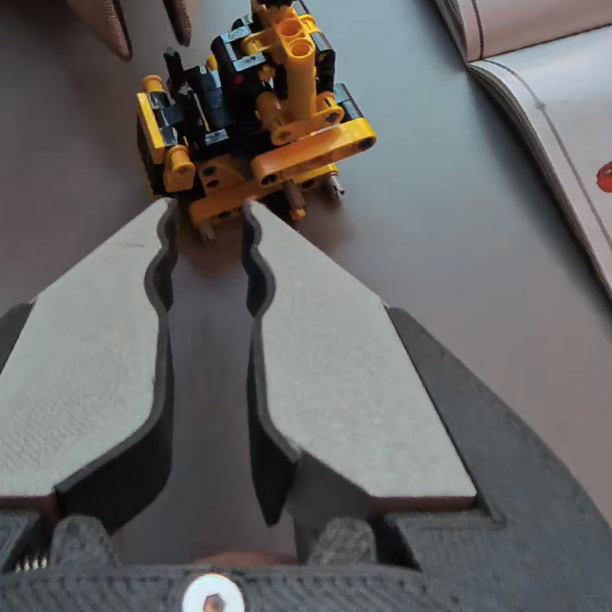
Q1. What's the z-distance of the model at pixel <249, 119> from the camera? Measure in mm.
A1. 152

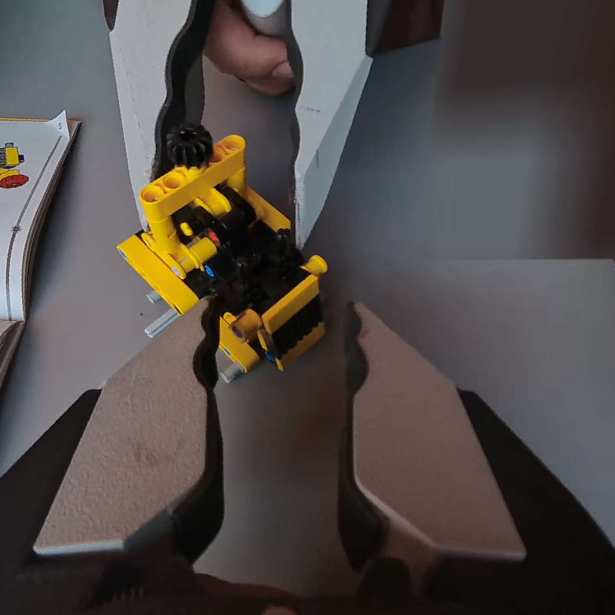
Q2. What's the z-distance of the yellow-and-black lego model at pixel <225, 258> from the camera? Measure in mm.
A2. 145

